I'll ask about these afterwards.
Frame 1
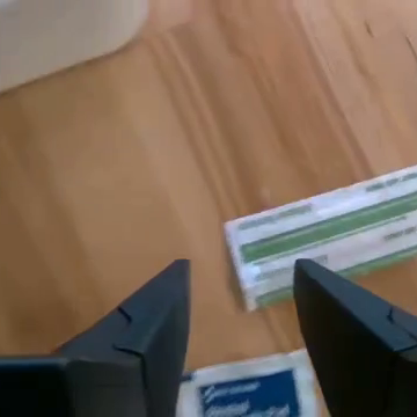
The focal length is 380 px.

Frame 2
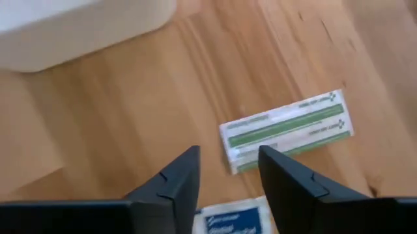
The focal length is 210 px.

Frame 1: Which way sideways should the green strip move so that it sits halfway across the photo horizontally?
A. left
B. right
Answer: A
